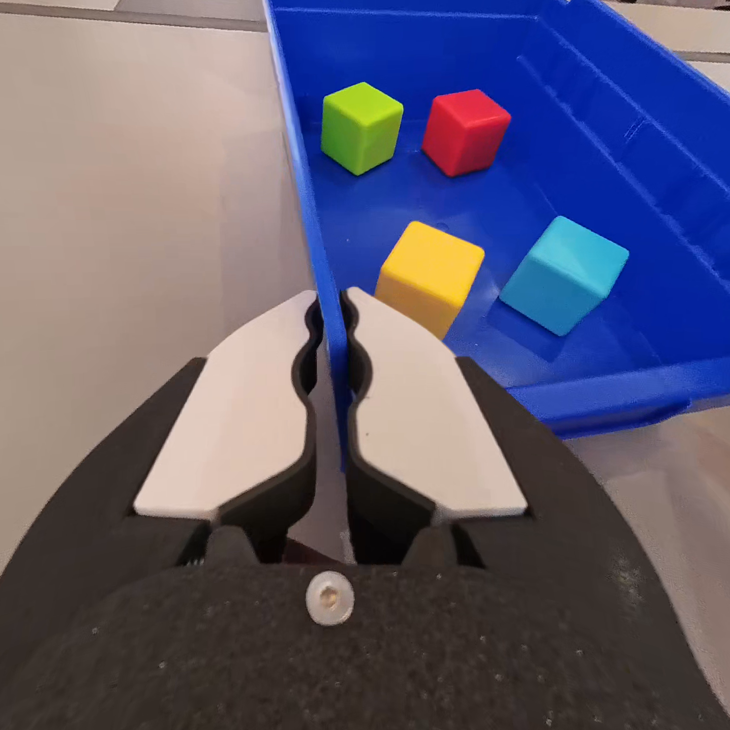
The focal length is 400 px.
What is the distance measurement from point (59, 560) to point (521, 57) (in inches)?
15.34

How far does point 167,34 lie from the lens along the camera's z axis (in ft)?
1.15

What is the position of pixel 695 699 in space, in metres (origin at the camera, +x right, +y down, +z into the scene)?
(0.036, 0.037, 0.052)

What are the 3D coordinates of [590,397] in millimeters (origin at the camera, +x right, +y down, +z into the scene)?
(80, 10, 151)

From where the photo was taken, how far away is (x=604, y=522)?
0.221ft

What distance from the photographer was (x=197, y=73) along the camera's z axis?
1.061 ft

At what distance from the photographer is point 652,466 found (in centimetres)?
20.8

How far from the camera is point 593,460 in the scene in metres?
0.20

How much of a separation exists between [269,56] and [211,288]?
11.49 inches

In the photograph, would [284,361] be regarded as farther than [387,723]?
Yes

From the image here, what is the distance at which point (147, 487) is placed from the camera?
0.217ft

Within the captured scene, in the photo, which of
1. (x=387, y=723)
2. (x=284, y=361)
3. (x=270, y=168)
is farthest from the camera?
(x=270, y=168)

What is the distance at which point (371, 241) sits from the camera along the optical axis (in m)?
0.25

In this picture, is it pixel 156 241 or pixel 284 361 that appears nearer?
pixel 284 361

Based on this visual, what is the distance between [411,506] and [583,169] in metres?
0.28

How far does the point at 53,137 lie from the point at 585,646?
38.4 centimetres

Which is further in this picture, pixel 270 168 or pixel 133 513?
pixel 270 168

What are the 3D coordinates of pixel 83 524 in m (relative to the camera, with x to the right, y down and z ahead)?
(-0.043, 0.024, 0.061)

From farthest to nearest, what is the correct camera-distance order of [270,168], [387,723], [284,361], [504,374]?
[270,168] → [504,374] → [284,361] → [387,723]

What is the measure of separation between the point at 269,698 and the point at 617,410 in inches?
5.79

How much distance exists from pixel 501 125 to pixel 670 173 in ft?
0.35

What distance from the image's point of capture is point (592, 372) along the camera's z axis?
0.22 metres

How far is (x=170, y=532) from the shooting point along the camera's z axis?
61 millimetres
